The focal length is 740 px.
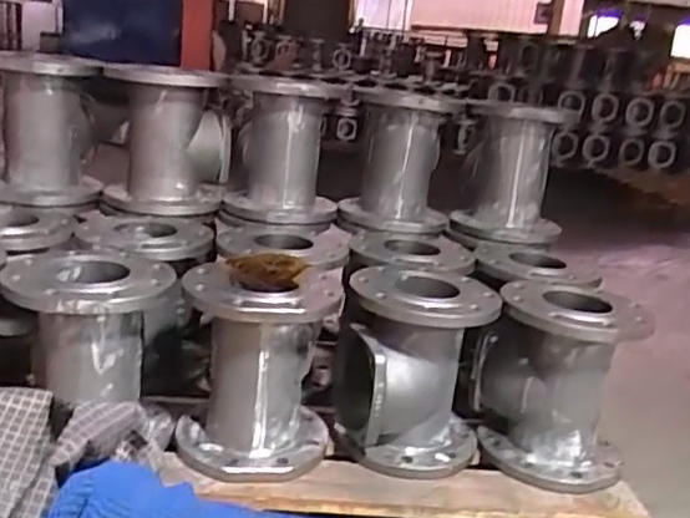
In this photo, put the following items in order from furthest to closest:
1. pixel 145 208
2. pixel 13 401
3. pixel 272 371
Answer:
pixel 145 208, pixel 272 371, pixel 13 401

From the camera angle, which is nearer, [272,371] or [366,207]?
[272,371]

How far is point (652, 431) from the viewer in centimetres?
141.5

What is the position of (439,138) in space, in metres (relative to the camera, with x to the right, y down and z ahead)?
(0.171, -0.219, 1.344)

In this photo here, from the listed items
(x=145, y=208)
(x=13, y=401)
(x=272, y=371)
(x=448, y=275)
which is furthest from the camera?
(x=145, y=208)

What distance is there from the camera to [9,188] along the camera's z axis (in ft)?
4.275

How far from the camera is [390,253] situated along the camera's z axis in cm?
118.5

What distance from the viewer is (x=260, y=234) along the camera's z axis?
4.158 ft

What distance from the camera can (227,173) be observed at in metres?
1.394

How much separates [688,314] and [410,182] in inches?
45.22

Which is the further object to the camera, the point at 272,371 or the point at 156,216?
the point at 156,216

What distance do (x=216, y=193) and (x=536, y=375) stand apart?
69.1cm

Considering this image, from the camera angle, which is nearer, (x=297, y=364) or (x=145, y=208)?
(x=297, y=364)

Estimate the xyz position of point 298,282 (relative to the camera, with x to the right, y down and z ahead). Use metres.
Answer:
(-0.063, 0.031, 0.996)

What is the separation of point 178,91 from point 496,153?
0.572 metres

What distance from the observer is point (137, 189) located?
4.157 ft

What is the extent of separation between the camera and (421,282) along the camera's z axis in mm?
1096

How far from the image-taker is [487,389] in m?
1.115

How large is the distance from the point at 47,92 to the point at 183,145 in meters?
0.242

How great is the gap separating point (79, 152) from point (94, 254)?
0.433 metres

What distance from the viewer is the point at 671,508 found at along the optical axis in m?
1.241

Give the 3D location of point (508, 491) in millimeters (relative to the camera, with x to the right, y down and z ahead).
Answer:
(223, 317, 1006)

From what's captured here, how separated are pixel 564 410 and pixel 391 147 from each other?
0.536 m
